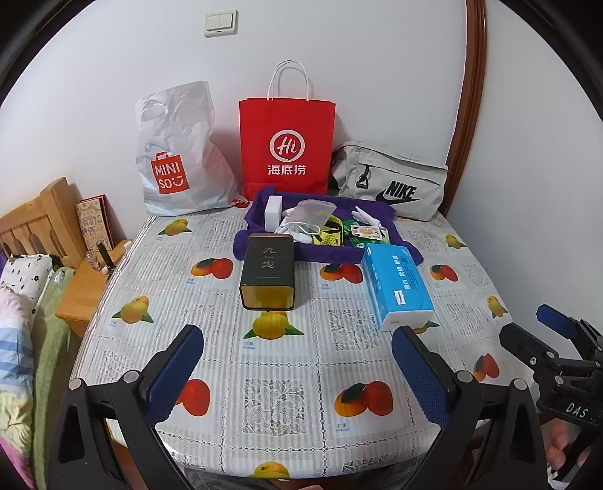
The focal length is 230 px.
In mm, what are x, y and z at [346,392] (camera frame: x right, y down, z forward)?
(65, 174, 271)

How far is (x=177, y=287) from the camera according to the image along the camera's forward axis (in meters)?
0.379

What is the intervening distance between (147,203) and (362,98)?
677 millimetres

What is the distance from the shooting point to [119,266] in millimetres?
399

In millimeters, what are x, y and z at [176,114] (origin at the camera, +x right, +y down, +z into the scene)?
(-245, -299, 350)

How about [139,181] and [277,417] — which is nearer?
[277,417]

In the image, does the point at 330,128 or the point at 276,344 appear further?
the point at 330,128

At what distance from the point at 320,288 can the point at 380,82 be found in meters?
0.618

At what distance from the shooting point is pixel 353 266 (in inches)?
17.77

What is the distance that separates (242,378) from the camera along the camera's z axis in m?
0.277

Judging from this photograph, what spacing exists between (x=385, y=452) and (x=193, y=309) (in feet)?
1.180

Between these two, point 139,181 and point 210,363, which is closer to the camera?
point 210,363

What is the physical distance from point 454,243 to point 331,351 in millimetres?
495

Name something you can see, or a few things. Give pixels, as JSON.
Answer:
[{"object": "wooden bed headboard", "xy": [38, 222]}]

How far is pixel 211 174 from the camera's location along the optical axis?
47.9 cm

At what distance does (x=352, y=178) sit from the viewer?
22.91 inches

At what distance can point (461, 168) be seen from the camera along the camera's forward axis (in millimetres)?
642

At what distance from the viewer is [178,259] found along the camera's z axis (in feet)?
1.411
